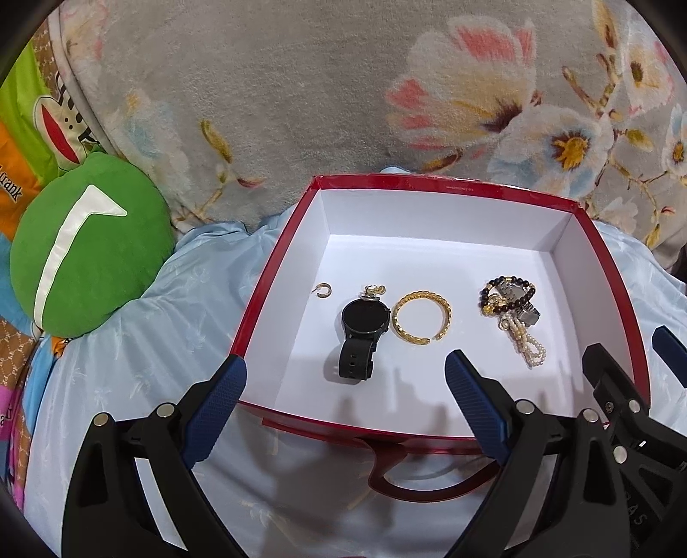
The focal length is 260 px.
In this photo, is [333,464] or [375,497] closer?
[375,497]

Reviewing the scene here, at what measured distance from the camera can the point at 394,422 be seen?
196 mm

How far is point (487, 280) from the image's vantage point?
0.271m

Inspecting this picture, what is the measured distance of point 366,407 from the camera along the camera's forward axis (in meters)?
0.207

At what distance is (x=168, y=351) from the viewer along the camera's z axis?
25.6 cm

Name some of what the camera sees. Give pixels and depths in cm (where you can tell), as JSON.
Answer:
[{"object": "grey floral blanket", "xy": [344, 86], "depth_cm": 22.9}, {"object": "black watch", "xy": [363, 333], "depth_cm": 22.9}, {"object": "small gold ring", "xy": [322, 291]}, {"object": "green round cushion", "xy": [86, 245]}, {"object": "gold bangle", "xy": [422, 316]}]

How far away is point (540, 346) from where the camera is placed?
0.635 ft

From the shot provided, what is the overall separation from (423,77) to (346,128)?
11.0 centimetres

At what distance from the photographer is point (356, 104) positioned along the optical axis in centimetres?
24.8

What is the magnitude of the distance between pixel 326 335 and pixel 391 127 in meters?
0.243

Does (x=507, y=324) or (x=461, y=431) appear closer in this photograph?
(x=461, y=431)

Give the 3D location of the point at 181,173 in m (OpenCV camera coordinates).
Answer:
(-0.244, -0.158, 0.322)

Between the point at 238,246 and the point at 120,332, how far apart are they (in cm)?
22.9

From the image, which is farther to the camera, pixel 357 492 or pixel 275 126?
pixel 275 126

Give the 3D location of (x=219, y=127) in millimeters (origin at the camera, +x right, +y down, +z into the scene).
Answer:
(-154, -188, 265)

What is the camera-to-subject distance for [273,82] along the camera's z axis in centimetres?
22.3

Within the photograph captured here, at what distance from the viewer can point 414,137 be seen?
10.77 inches

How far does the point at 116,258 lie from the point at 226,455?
0.341 m
